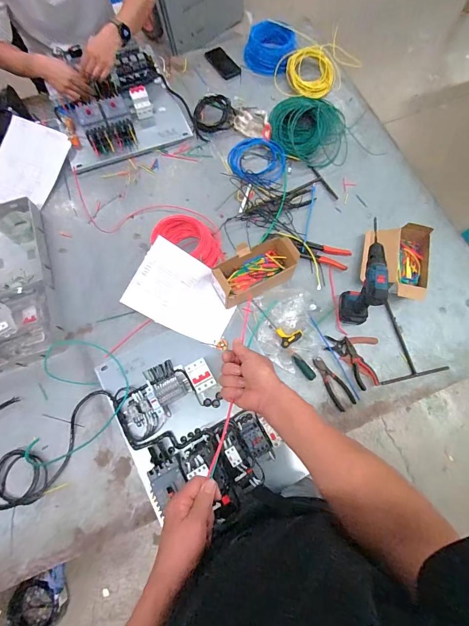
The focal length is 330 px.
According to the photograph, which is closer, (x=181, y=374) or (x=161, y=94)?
(x=181, y=374)

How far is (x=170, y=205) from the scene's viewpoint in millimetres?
1075

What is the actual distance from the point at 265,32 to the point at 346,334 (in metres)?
1.14

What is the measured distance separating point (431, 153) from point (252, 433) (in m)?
2.13

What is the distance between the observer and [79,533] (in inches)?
30.17

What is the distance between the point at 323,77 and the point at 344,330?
0.90 metres

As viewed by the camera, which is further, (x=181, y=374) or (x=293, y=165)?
(x=293, y=165)

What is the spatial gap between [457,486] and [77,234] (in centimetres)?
172.3

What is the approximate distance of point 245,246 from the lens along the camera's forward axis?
95.0 cm

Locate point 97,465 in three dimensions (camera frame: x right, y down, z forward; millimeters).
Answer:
(-340, 378, 809)

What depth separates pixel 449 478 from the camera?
132.0 cm

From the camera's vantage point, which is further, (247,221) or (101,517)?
(247,221)

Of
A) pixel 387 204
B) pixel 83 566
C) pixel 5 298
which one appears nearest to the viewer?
pixel 5 298

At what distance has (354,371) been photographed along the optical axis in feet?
2.85

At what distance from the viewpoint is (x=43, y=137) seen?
1.09 m

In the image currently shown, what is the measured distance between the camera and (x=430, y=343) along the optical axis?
2.964 ft

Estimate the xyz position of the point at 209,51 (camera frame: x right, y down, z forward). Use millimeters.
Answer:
(-93, -984, 1257)

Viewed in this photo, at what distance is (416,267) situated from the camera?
0.94 metres

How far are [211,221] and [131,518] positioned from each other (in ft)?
2.71

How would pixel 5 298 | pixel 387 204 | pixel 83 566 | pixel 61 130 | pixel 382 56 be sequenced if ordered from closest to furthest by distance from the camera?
pixel 5 298 < pixel 387 204 < pixel 61 130 < pixel 83 566 < pixel 382 56

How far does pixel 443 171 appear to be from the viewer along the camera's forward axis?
199.4 centimetres

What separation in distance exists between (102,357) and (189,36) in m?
2.16

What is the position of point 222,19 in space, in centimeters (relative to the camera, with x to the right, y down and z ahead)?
(-7.6, -180.0, 205.8)
